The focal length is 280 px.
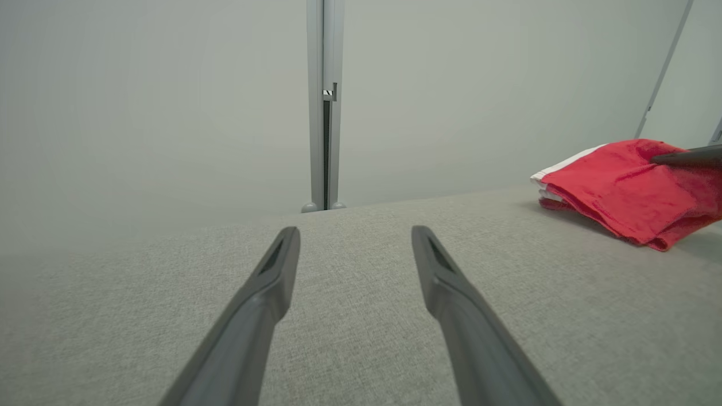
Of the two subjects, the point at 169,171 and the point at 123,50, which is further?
the point at 169,171

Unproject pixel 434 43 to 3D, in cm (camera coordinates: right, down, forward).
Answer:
(15.5, -33.7, 60.0)

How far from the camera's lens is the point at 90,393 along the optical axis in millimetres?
126

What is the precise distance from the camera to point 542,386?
5.0 centimetres

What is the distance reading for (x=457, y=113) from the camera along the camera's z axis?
0.687 metres

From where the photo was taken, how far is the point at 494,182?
0.823 metres

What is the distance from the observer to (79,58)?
420 millimetres

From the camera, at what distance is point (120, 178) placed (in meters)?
0.504

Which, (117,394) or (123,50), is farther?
(123,50)

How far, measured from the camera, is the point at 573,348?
161 mm

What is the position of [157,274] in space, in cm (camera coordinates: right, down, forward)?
(-16.1, 5.7, 21.6)

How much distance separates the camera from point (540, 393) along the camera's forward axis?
49 mm

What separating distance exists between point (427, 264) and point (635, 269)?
27.7cm

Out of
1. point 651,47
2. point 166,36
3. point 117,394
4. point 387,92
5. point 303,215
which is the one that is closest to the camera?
point 117,394

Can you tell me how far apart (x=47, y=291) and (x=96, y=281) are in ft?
0.104

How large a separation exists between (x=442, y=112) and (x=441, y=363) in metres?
0.622

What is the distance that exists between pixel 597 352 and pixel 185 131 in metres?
0.627
